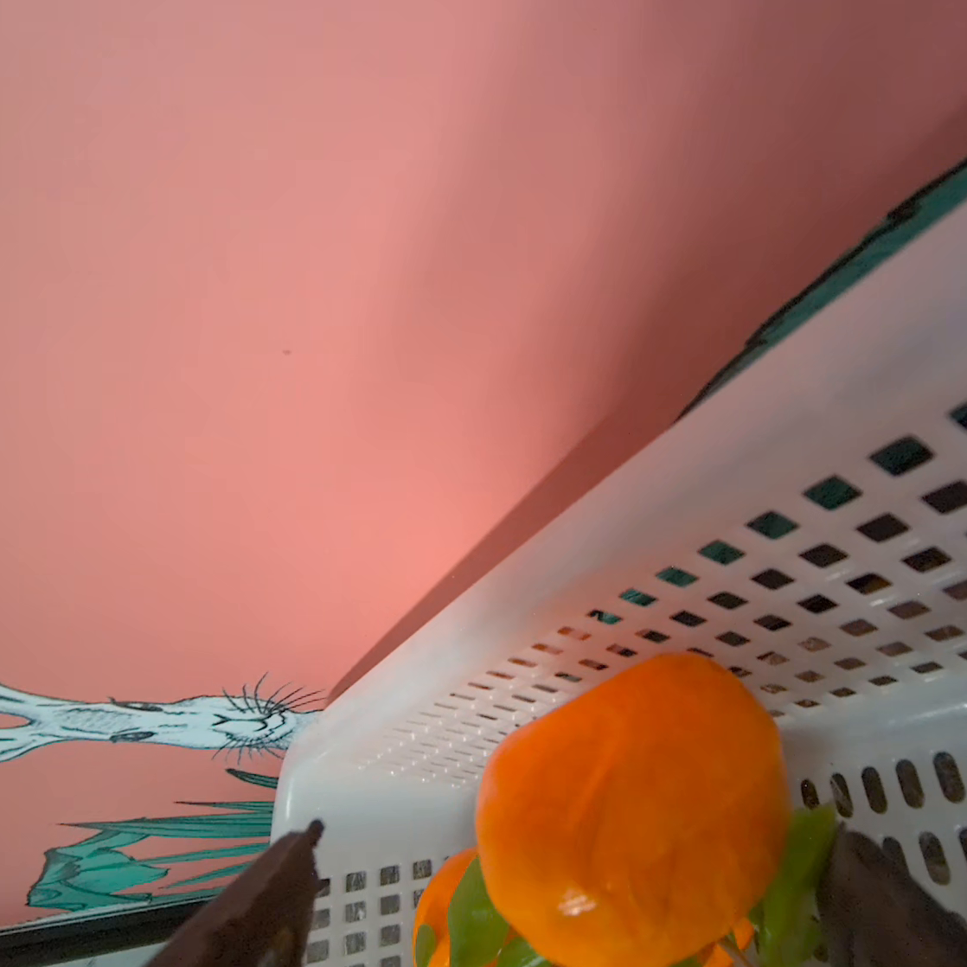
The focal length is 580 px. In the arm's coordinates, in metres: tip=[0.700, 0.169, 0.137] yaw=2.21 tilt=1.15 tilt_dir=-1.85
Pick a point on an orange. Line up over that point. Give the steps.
Orange: at (633, 813)
Going straight down, the gripper lands at: (680, 847)
Offset right in the image ≈ -0.006 m
Offset up in the image ≈ 0.006 m
Image right, in the arm's axes = (cos(yaw), sin(yaw)) = (cos(2.21), sin(2.21)) = (-0.597, 0.803)
Image up, in the arm's axes = (-sin(yaw), cos(yaw)) = (-0.803, -0.597)
Move = offset right · image right + offset up · image up = -0.006 · (-0.597, 0.803) + 0.006 · (-0.803, -0.597) = (-0.001, -0.008) m
New position = tip + move = (0.700, 0.169) + (-0.001, -0.008) = (0.699, 0.161) m
Length of the move = √((-0.001)² + (-0.008)²) = 0.008 m
Lined up to begin with (within 0.02 m)? 0.008 < 0.02, so yes
